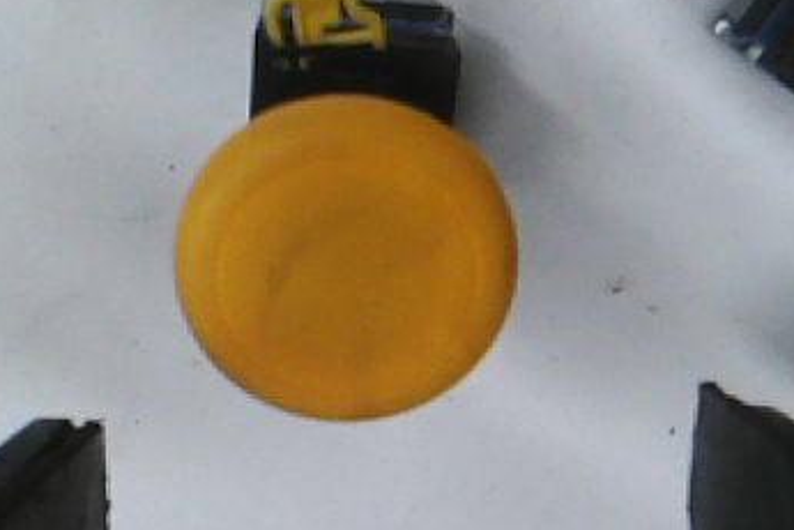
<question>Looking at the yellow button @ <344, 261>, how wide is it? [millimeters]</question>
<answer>37 mm</answer>
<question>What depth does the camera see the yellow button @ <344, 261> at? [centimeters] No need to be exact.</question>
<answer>12 cm</answer>
